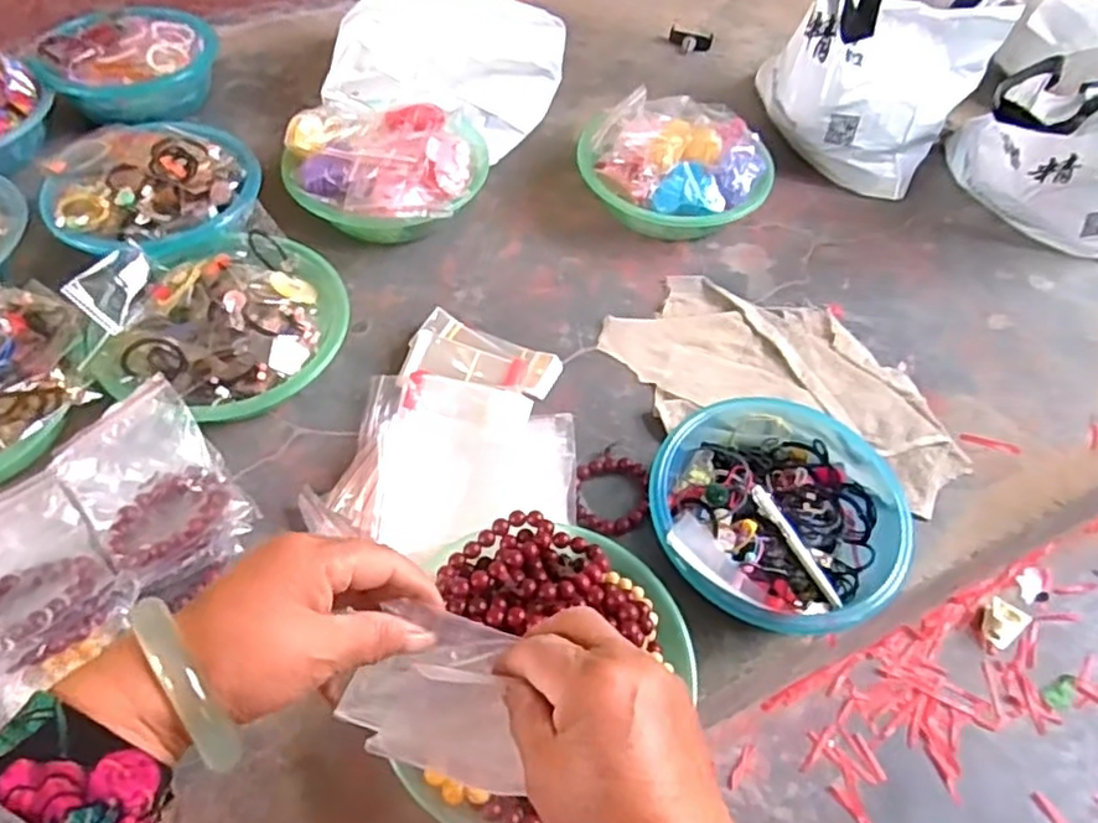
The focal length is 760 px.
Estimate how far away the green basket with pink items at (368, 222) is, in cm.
92.2
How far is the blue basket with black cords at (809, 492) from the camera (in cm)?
71.5
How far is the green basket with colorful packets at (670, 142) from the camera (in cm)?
96.3
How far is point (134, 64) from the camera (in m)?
0.989
